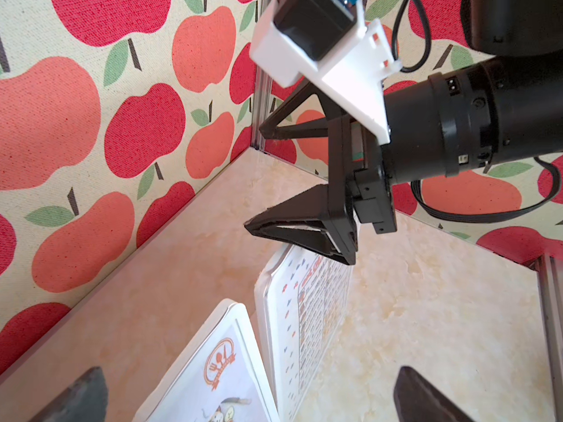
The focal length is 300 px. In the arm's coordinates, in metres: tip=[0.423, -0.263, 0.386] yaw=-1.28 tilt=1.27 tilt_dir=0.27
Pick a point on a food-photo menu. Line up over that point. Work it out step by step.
Food-photo menu: at (214, 416)
Going straight down, the gripper lands: below the image
Gap right in the image ≈ -0.019 m
Gap up in the image ≈ 0.021 m
Image right, in the arm's axes = (cos(yaw), sin(yaw)) = (cos(-1.28), sin(-1.28)) = (0.287, -0.958)
Image up, in the arm's axes = (-sin(yaw), cos(yaw)) = (0.958, 0.287)
Move = gap right × image right + gap up × image up = -0.019 × (0.287, -0.958) + 0.021 × (0.958, 0.287) = (0.015, 0.024) m
Target = tip + move = (0.423, -0.263) + (0.015, 0.024) = (0.438, -0.239) m
Length of the move = √(0.015² + 0.024²) = 0.028 m
Lined up to begin with (within 0.02 m)? 0.028 ≥ 0.02, so no
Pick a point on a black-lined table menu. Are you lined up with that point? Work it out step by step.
Black-lined table menu: at (301, 320)
Going straight down, the gripper lands: below the image
Gap right in the image ≈ 0.061 m
Gap up in the image ≈ 0.112 m
Image right, in the arm's axes = (cos(yaw), sin(yaw)) = (cos(-1.28), sin(-1.28)) = (0.287, -0.958)
Image up, in the arm's axes = (-sin(yaw), cos(yaw)) = (0.958, 0.287)
Move = gap right × image right + gap up × image up = 0.061 × (0.287, -0.958) + 0.112 × (0.958, 0.287) = (0.125, -0.026) m
Target = tip + move = (0.423, -0.263) + (0.125, -0.026) = (0.548, -0.289) m
Length of the move = √(0.125² + (-0.026)²) = 0.128 m
Lined up (within 0.02 m)? 0.128 ≥ 0.02, so no
